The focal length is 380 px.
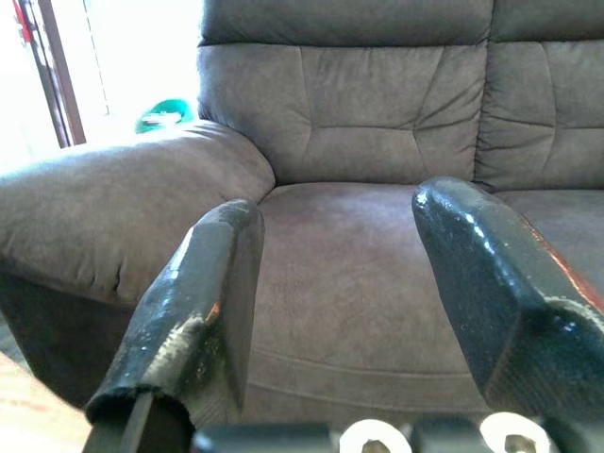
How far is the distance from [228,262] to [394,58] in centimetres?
86.9

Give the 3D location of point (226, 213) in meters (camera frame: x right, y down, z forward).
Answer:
(-0.015, 0.000, 0.079)

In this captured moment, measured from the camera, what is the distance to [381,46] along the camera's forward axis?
0.839m

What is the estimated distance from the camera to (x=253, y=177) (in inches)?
29.41

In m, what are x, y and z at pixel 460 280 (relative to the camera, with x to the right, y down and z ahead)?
(0.032, 0.013, 0.076)

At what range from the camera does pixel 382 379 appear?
1.304ft

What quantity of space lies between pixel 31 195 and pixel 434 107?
2.434 ft

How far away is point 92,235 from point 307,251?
0.251 metres

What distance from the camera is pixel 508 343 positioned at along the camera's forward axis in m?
0.061

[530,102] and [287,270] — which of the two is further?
[530,102]

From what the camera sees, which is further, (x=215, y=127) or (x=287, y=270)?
(x=215, y=127)

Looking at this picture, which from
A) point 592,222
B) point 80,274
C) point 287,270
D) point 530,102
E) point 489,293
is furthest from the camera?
point 530,102

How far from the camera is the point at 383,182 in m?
0.830

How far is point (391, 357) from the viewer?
399 mm

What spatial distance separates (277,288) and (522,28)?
0.773 meters

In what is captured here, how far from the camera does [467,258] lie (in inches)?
2.80

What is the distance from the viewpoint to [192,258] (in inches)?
2.58

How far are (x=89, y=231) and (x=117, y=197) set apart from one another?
0.185 ft

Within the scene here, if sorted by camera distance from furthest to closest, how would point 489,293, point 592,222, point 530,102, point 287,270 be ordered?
point 530,102 > point 592,222 > point 287,270 > point 489,293

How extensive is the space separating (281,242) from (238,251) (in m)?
0.460

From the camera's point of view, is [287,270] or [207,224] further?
[287,270]

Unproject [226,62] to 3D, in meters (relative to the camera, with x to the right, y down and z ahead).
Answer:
(-0.164, -0.348, 0.871)

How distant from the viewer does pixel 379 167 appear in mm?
821
